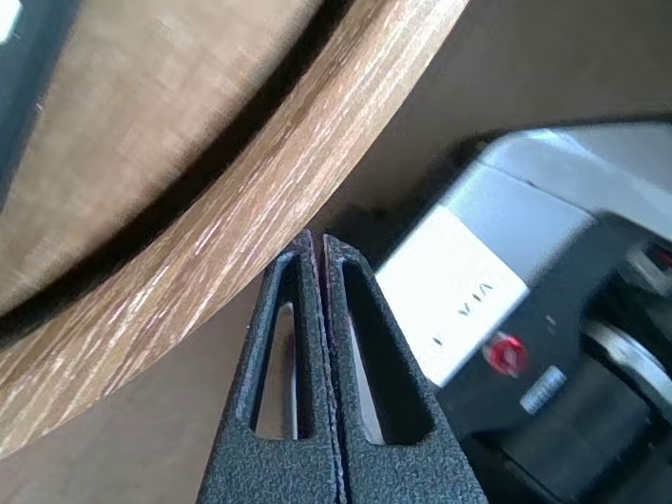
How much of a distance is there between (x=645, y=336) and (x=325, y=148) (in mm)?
570

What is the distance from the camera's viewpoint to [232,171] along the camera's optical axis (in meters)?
0.111

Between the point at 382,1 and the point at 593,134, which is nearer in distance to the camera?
the point at 382,1

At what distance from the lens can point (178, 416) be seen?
684 mm

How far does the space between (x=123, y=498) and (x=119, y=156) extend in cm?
67.8

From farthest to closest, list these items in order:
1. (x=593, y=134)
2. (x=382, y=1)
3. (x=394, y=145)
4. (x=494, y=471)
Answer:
1. (x=394, y=145)
2. (x=494, y=471)
3. (x=593, y=134)
4. (x=382, y=1)

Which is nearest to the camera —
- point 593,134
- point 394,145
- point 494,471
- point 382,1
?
point 382,1

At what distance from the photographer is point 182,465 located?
695 millimetres

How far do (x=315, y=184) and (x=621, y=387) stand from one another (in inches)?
20.05

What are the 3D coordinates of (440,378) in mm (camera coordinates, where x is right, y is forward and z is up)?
(76, 469, -94)

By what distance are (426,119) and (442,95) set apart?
30 millimetres

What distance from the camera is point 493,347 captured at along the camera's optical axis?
1.552 ft

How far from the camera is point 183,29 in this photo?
113mm

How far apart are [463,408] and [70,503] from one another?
47.4cm

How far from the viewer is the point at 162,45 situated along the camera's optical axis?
112 millimetres

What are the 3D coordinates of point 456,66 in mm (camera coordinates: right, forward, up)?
(127, 693, 199)

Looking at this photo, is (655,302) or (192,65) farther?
(655,302)

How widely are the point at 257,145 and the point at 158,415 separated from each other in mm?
631

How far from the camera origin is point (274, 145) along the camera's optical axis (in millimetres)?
111

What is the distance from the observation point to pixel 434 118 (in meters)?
0.691

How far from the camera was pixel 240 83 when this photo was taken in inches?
4.50

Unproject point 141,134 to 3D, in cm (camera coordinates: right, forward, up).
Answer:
(-3.7, 11.3, 2.2)

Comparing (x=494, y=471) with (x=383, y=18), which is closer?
(x=383, y=18)
